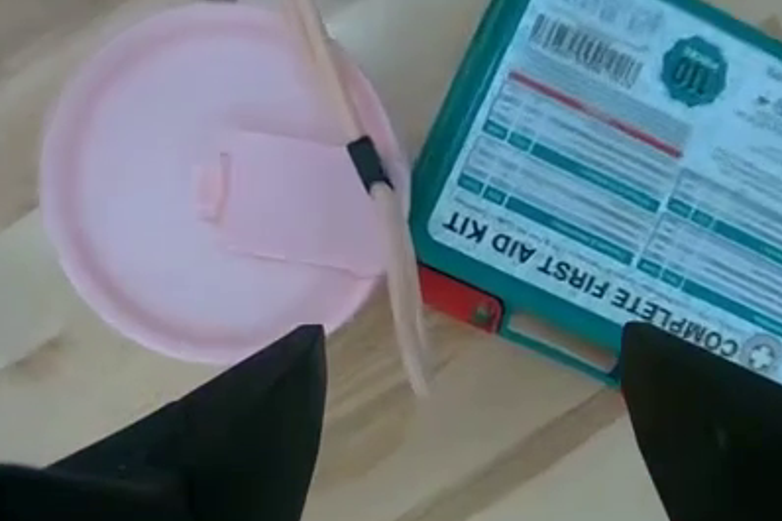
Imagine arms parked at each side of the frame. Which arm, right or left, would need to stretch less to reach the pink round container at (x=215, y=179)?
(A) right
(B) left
B
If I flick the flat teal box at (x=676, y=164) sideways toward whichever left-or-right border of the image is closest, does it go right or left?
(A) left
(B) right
B
